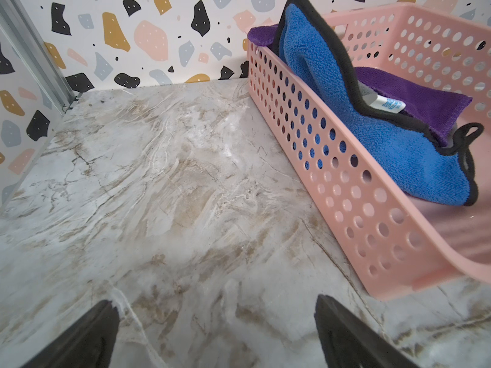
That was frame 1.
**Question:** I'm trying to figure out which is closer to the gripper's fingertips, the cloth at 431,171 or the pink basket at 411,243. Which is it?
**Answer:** The pink basket

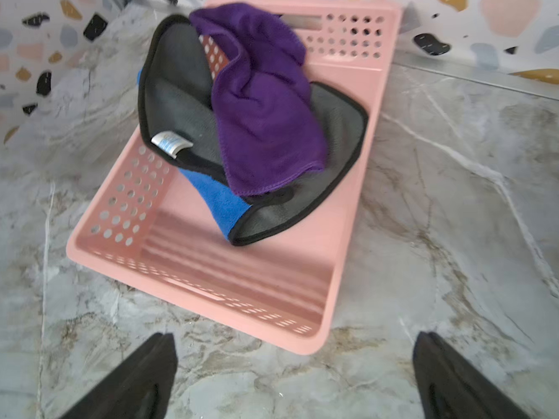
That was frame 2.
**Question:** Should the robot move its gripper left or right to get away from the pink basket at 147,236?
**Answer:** Right

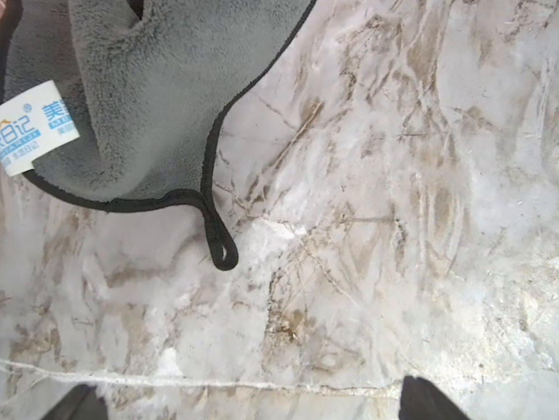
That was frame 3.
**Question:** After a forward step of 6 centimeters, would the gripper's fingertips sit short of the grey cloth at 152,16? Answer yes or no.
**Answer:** Yes

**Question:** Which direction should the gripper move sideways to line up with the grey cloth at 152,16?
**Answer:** Left

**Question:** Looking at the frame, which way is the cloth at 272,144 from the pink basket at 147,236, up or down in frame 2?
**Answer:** Up

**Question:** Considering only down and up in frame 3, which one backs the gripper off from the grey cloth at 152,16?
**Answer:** Down

